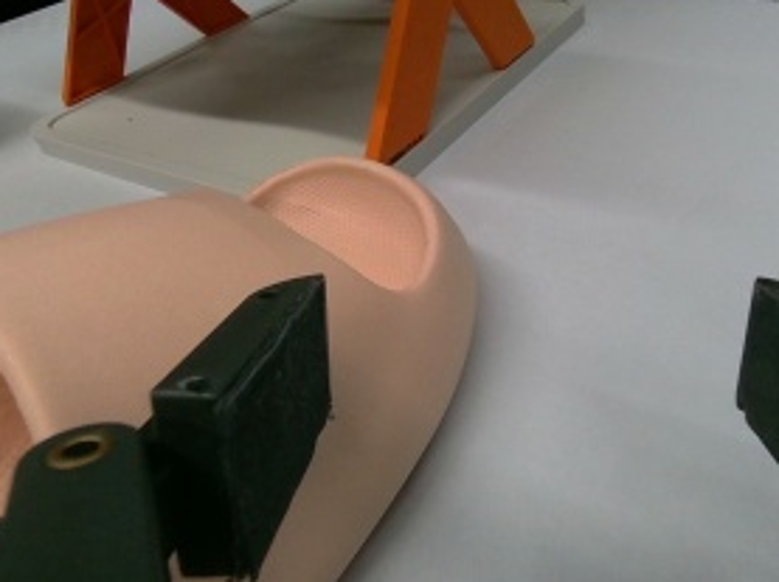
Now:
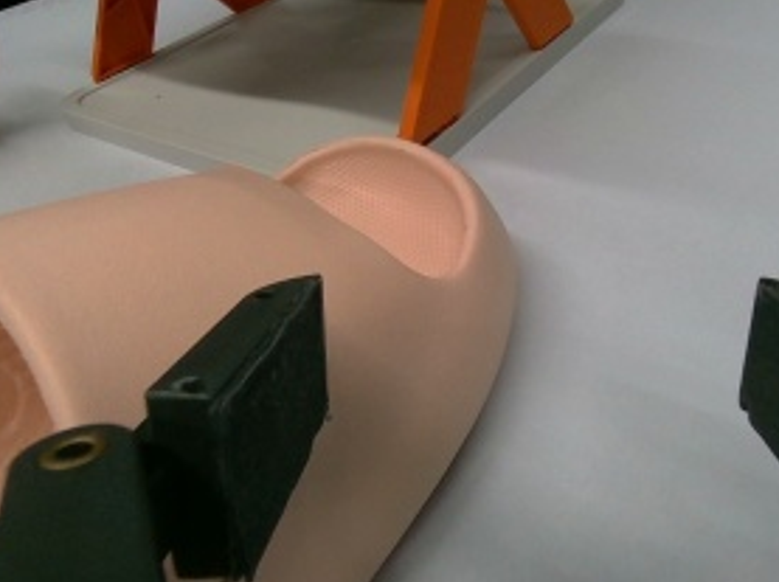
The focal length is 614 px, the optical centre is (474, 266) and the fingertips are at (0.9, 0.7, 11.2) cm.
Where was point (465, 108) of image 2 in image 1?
[430, 127]
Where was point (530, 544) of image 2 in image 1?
[494, 540]
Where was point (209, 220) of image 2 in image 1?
[180, 240]
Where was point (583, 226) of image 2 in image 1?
[544, 239]
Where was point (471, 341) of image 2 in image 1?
[433, 350]
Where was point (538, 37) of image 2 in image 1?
[501, 58]
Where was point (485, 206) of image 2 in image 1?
[446, 222]
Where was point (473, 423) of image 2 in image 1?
[436, 428]
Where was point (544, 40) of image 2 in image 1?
[507, 60]
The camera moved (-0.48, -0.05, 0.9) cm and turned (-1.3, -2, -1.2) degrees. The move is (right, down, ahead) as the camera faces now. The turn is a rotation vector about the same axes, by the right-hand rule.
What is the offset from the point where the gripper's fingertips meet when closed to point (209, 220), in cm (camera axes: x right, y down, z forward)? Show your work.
In image 1: (180, 240)
Lens distortion: small
Corrected for the turn = (180, 240) rotated by (1.3, 2, 1.2) degrees = (206, 221)
Parallax in x = 206 - 209 = -3 px, too small to triangulate
Depth ≈ 13.0 cm
Right of the camera = (x - centre x) * depth / focal length = (209 - 474) * 13.0 / 614 = -5.6 cm
Down from the camera = (y - centre y) * depth / focal length = (220 - 266) * 13.0 / 614 = -1.0 cm
Offset = (right, down, depth) - fingertips = (-5.6, -1.0, 13.0) - (0.9, 0.7, 11.2) = (-6.5, -1.7, 1.8) cm
Between the fingers? no
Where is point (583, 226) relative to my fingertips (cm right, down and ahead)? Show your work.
In image 1: (544, 239)
Lens distortion: small, but the shift is too small to rely on once the turn is undone
Depth ≈ 21.9 cm
Right of the camera = (x - centre x) * depth / focal length = (583 - 474) * 21.9 / 614 = 3.9 cm
Down from the camera = (y - centre y) * depth / focal length = (226 - 266) * 21.9 / 614 = -1.4 cm
Offset = (right, down, depth) - fingertips = (3.9, -1.4, 21.9) - (0.9, 0.7, 11.2) = (3.0, -2.1, 10.7) cm
Between the fingers? no
